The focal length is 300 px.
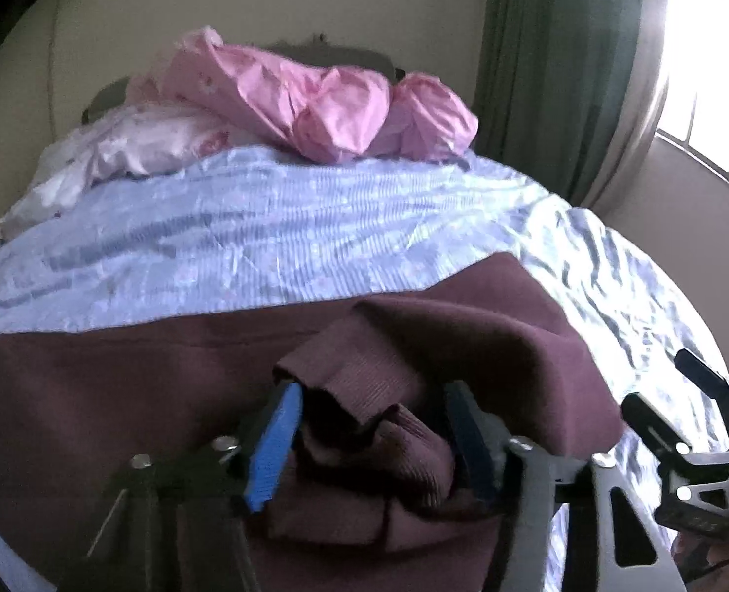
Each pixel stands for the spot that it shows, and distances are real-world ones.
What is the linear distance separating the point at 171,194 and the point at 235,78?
265mm

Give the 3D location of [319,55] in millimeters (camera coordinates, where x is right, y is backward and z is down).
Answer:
(-263, -1305, -1368)

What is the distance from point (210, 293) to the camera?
0.950 feet

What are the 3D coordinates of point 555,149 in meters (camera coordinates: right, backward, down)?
(1.039, -1.273, -0.820)

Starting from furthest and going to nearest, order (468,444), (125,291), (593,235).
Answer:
(593,235) → (125,291) → (468,444)

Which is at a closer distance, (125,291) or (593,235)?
(125,291)

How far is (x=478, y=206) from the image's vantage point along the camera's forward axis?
0.50 m

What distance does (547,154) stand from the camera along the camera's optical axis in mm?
1339

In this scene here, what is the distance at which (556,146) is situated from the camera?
126.7cm

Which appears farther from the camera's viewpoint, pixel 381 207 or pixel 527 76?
pixel 527 76

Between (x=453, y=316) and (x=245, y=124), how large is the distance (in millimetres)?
581

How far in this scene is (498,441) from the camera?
73 mm

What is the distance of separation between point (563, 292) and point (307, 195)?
0.39 metres

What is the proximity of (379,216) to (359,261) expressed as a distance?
0.11 metres

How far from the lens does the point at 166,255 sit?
0.32 metres

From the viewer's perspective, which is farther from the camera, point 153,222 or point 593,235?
point 593,235

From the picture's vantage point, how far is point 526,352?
5.33 inches

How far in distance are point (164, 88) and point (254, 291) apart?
61.0 cm

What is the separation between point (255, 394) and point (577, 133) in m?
1.74

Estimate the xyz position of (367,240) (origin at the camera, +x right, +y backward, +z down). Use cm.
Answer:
(0.4, -38.6, -7.1)

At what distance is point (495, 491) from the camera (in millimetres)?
58

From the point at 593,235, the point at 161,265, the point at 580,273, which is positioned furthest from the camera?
the point at 593,235

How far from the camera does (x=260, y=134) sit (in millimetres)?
527
